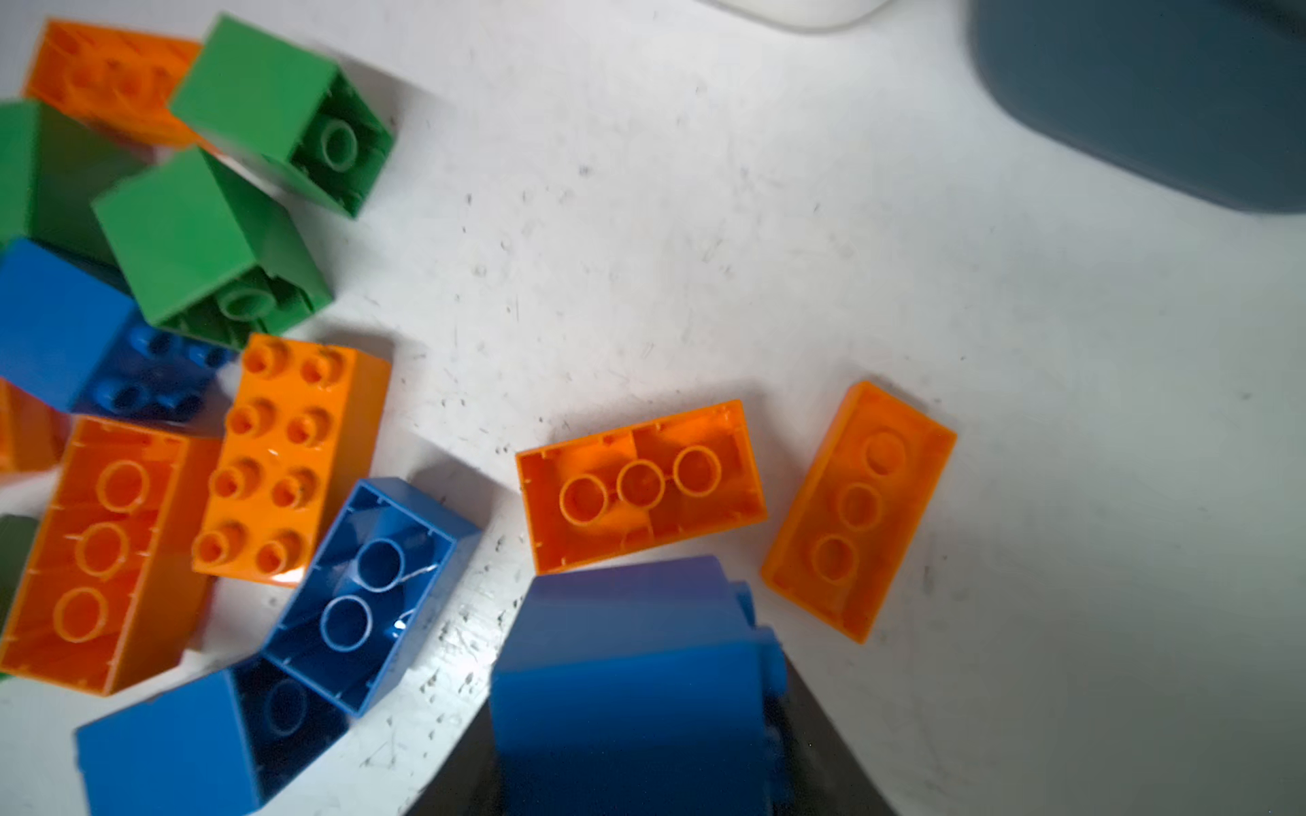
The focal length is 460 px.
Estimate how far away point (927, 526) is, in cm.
14.5
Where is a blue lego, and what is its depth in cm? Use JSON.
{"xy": [396, 548], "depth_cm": 12.2}
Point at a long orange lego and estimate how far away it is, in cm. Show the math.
Location: (836, 553)
Edges: (810, 612), (909, 406)
Apparent size = sqrt((909 - 810)**2 + (612 - 406)**2) = 229 px
Actual size ~ 6.4 cm
Depth = focal length * actual size / apparent size = 460 * 6.4 / 229 = 12.9 cm
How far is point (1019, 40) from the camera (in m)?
0.160
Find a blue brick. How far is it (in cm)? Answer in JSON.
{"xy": [201, 752], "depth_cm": 10.8}
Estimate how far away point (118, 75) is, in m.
0.153
